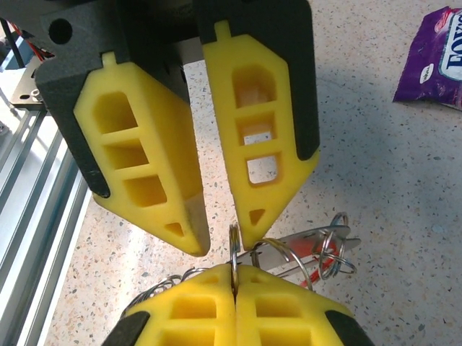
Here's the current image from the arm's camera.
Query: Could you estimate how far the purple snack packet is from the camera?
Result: 25.7 cm.
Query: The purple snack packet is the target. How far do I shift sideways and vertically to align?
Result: 18.2 cm right, 4.3 cm up.
